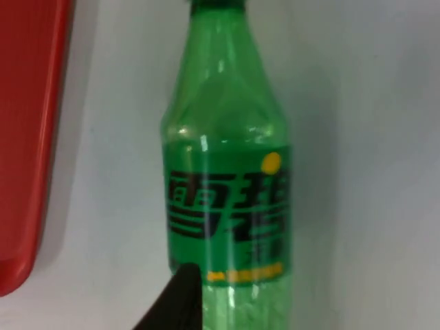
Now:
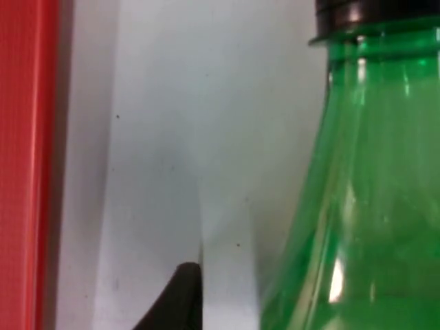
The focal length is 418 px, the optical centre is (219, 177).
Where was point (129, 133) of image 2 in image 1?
[107, 47]
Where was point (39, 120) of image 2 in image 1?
[62, 35]
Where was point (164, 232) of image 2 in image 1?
[122, 102]
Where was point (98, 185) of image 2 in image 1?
[89, 74]
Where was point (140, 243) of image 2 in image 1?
[109, 107]
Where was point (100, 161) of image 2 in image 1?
[91, 61]
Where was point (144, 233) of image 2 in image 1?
[111, 102]
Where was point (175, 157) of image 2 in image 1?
[130, 62]
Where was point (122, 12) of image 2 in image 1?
out of view
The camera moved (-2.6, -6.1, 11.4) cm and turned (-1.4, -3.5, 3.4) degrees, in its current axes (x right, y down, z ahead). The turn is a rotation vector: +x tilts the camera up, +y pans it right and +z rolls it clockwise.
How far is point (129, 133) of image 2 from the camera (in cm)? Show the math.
Match in image 1: (107, 47)
Lens distortion: small
With the camera's turn undone = (107, 47) rotated by (1.4, 3.5, -3.4) degrees = (125, 44)
Parallax in y = 44 - 133 = -89 px
Pixels from centre = 44 - 177 = -133 px
Depth = (focal length * move down - pixels from centre * move ahead) / parallax = (418 * (-6.1) - (-133) * 11.4) / (-89) = (-2549.8 - (-1516.2)) / (-89) = -1033.6 / (-89) = 11.6 cm
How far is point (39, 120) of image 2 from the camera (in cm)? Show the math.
Match in image 1: (62, 35)
Lens distortion: small
With the camera's turn undone = (62, 35) rotated by (1.4, 3.5, -3.4) degrees = (81, 35)
Parallax in y = 35 - 120 = -85 px
Pixels from centre = 35 - 177 = -142 px
Depth = (focal length * move down - pixels from centre * move ahead) / parallax = (418 * (-6.1) - (-142) * 11.4) / (-85) = (-2549.8 - (-1618.8)) / (-85) = -931 / (-85) = 11.0 cm
